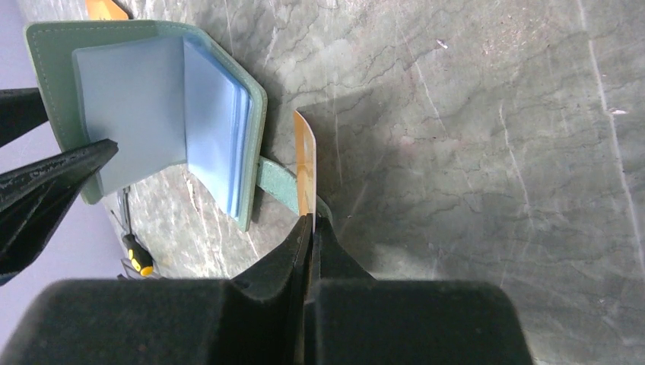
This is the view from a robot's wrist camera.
Let me check the distance from point 598,275 to point 424,36. Use cm.
Answer: 8.5
Estimate, in the real 3D scene, the distance from point 266,220 to point 590,304. Use cm.
Answer: 16.4
distance camera point 424,36
Use cm.
Answer: 10.2
